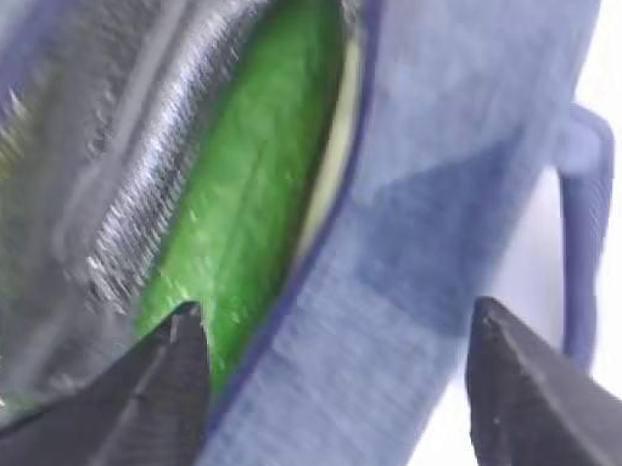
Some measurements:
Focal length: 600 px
(1) Between the point at (616, 94) and the point at (609, 374), which is further from where the shot was taken?
Solution: point at (616, 94)
(2) Measure how far the point at (52, 458) and the point at (200, 324) are from each other. (in centimeters) Number only.
Solution: 4.4
(3) What's the distance from my viewpoint to the point at (90, 454)? (in centimeters) Number only.
Solution: 7.2
